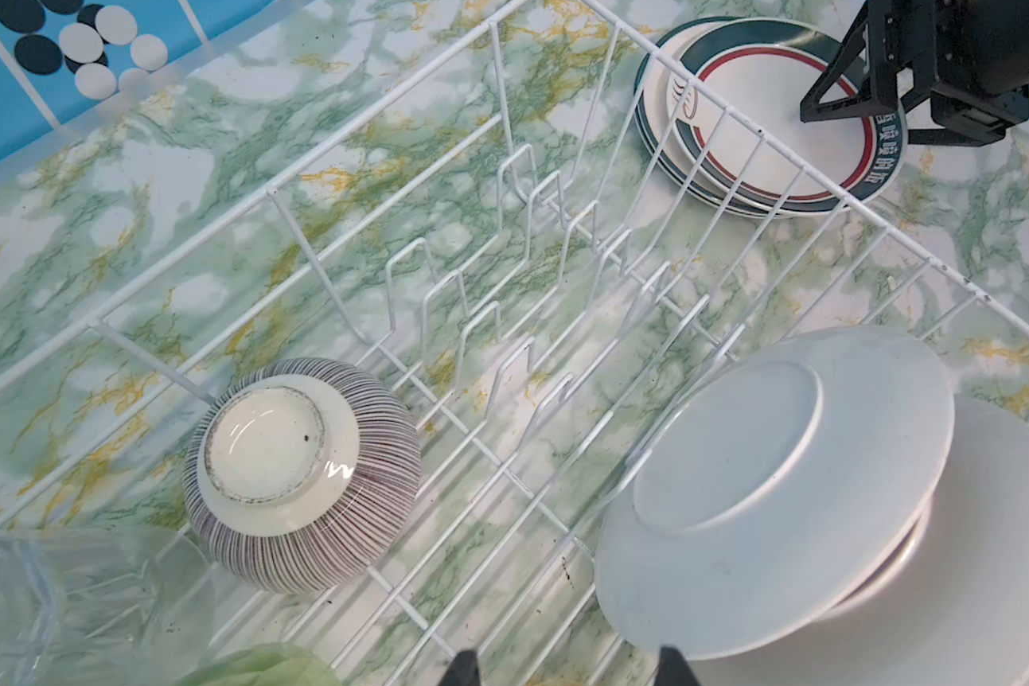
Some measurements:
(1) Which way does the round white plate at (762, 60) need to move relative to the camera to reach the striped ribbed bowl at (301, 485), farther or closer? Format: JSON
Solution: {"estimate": "closer"}
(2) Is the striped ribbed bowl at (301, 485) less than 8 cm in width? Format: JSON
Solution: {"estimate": false}
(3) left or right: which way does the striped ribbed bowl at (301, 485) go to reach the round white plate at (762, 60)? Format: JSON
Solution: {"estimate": "right"}
